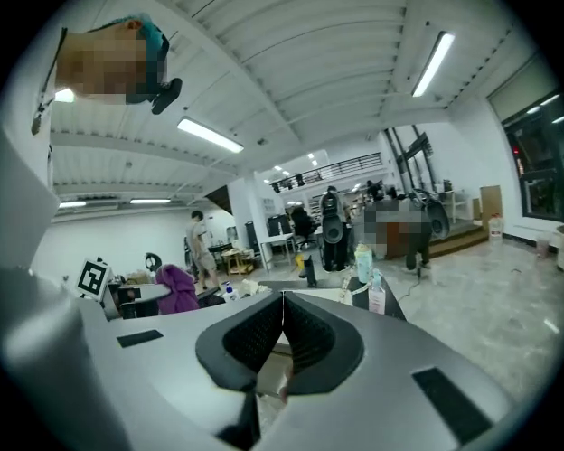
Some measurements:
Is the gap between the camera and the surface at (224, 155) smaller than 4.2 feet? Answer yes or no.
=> no
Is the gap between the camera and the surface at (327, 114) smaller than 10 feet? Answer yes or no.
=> yes
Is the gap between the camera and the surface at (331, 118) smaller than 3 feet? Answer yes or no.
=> no
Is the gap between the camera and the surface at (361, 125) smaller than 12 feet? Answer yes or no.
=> yes
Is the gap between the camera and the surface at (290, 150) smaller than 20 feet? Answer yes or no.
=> yes
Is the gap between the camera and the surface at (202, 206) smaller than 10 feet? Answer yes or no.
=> no
